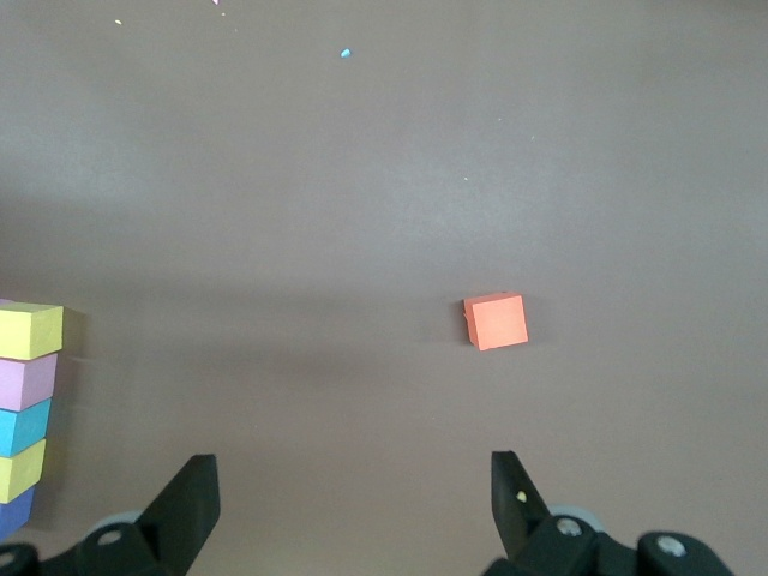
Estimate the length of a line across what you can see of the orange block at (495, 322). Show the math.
Actual size ≈ 6.5 cm
Endpoints: (491, 294), (500, 346)
Size in the image = √((500 - 491)² + (346 - 294)²) = 53 px
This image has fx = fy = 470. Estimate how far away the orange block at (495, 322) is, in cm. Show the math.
Depth = focal length × actual size / size in the image = 470 × 6.5 / 53 = 57.6 cm
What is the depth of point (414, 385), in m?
0.64
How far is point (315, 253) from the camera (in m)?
0.62
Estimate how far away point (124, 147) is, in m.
0.60
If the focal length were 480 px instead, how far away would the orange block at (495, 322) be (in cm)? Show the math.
Depth = focal length × actual size / size in the image = 480 × 6.5 / 53 = 58.9 cm
